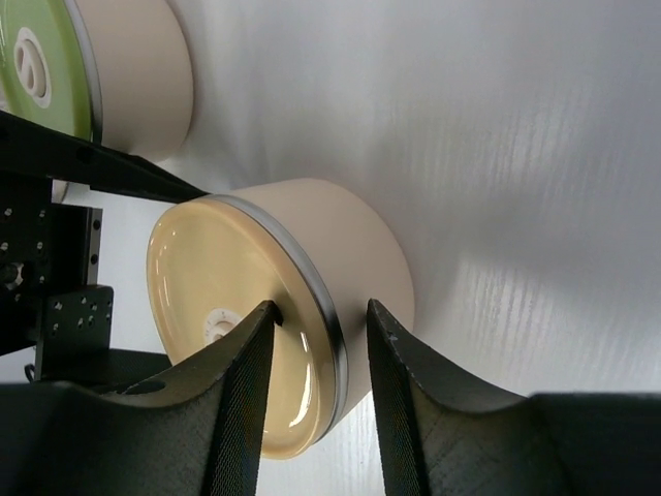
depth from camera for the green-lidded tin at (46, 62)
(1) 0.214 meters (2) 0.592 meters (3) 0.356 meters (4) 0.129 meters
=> 1
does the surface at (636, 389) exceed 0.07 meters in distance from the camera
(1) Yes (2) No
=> 1
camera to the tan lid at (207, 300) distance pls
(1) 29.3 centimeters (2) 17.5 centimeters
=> 2
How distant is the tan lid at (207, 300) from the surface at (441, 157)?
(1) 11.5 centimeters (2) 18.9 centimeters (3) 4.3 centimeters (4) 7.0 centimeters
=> 1
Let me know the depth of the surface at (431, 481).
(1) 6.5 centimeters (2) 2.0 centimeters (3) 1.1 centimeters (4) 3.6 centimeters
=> 1
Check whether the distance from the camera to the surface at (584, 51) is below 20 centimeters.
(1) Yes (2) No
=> 1
